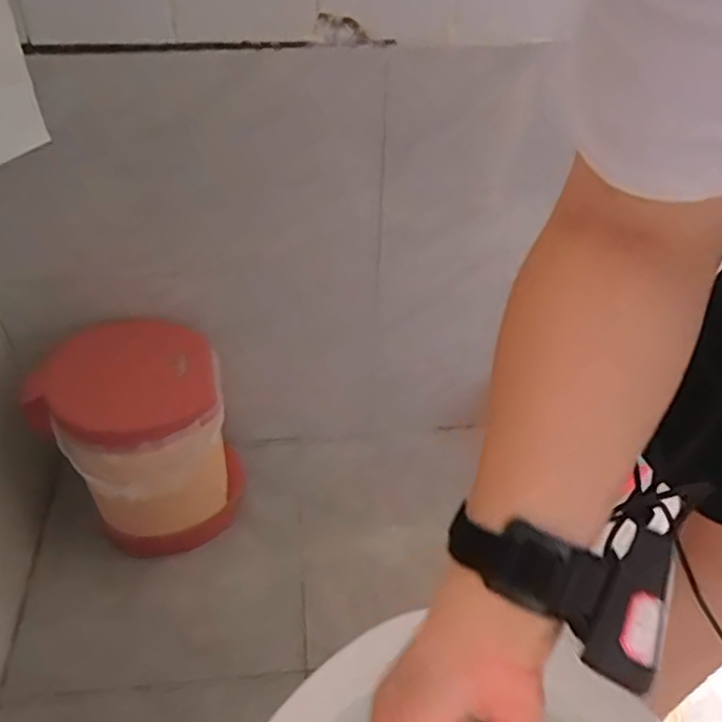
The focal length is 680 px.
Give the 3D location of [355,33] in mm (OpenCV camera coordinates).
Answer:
(-6, -361, 736)

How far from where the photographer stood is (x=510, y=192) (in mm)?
932

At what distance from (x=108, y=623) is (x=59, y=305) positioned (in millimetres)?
436

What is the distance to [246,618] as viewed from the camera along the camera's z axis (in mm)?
962

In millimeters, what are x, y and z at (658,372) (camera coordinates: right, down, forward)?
(149, 6, 339)

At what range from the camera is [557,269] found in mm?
328

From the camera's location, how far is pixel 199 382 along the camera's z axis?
881 millimetres

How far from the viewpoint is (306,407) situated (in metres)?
1.09

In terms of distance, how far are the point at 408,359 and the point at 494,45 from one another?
0.48m

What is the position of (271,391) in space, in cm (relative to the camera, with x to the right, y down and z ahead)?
(-13.7, 4.7, 104.8)

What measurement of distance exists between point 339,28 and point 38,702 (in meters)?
0.90

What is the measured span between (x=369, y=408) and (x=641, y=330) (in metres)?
0.82

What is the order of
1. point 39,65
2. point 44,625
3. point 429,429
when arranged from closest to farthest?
1. point 39,65
2. point 44,625
3. point 429,429

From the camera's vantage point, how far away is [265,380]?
1.03m

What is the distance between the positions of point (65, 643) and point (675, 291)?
89.9cm

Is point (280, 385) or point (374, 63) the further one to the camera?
point (280, 385)

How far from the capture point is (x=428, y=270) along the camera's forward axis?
0.97 m

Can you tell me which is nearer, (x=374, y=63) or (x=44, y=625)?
(x=374, y=63)

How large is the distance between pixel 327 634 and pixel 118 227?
0.62 metres

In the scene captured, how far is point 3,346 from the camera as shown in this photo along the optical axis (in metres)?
0.88

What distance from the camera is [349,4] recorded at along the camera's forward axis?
0.75 meters

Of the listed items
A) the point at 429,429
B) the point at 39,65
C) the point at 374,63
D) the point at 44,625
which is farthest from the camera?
the point at 429,429

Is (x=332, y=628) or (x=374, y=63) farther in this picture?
(x=332, y=628)
